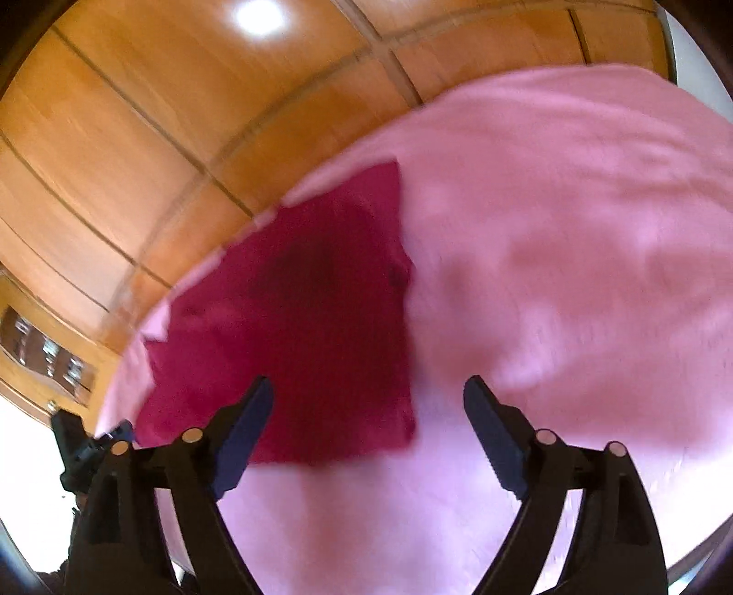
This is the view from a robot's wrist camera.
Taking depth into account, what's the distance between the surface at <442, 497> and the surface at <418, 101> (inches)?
Around 21.9 in.
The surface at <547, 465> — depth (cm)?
Around 5.6 cm.
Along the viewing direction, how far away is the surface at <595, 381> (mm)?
Around 112 mm.
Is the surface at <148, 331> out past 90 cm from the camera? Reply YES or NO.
NO.
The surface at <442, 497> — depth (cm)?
Around 13.1 cm.
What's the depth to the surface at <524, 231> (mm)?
Around 189 mm.
